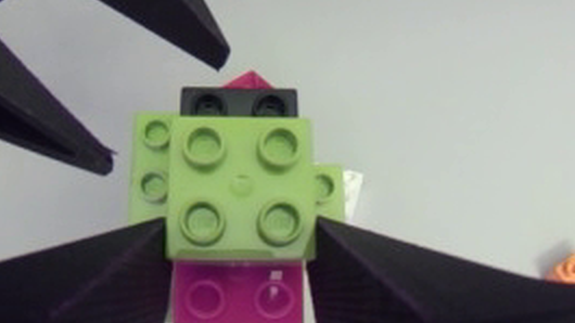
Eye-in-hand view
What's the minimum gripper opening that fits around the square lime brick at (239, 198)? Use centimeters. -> Approx. 3.1 centimeters
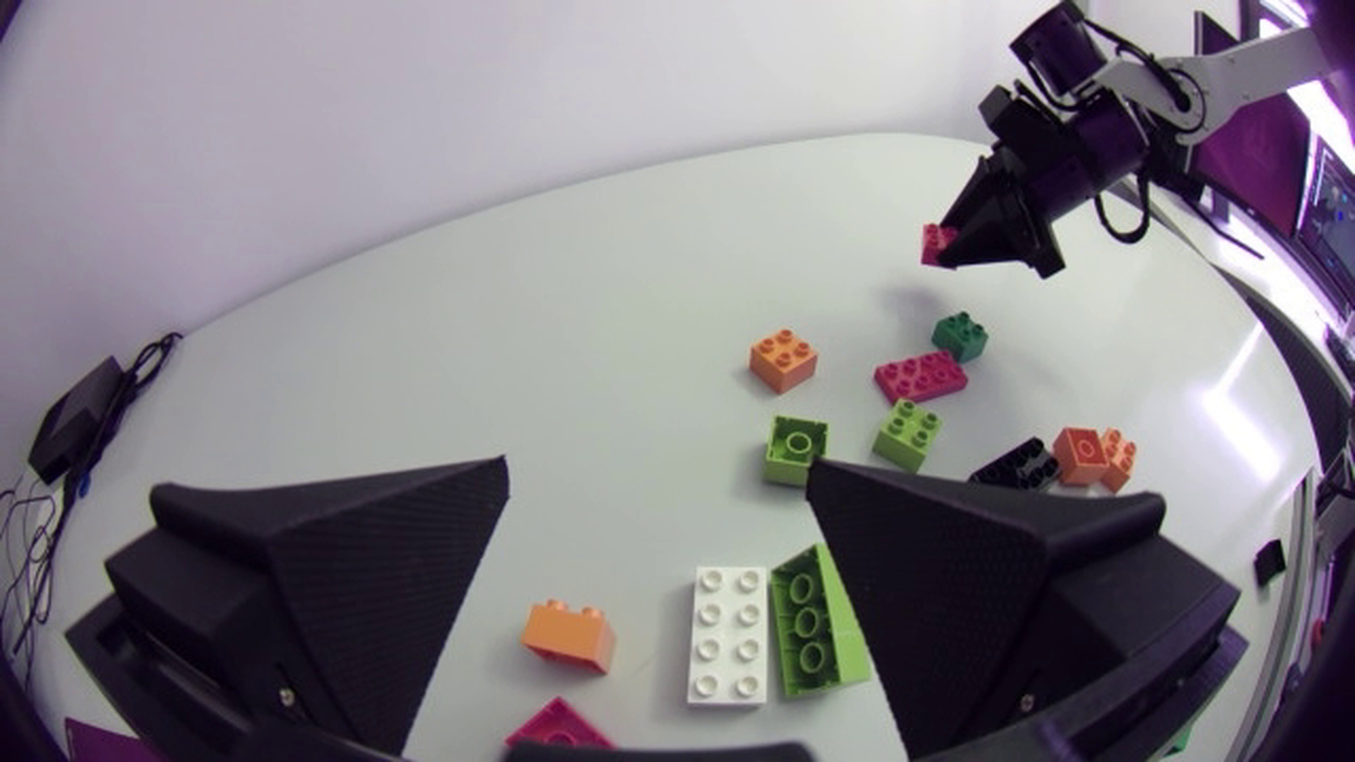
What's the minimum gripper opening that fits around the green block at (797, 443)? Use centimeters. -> Approx. 2.9 centimeters
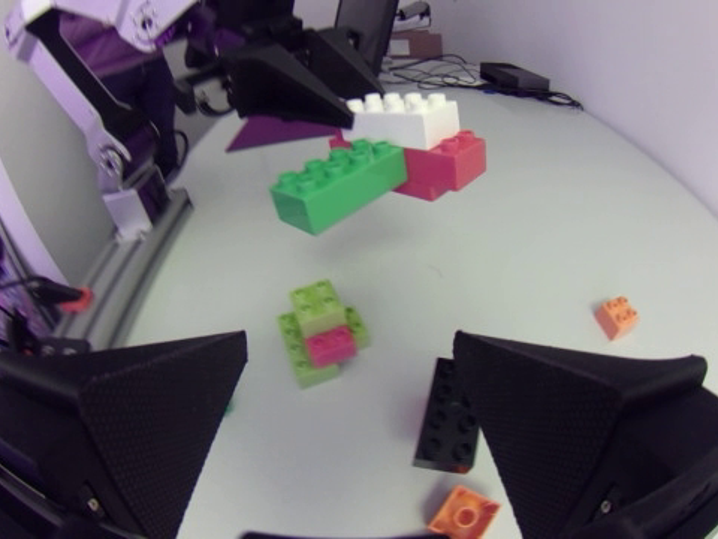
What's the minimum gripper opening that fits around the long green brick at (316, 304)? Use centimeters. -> Approx. 3.0 centimeters
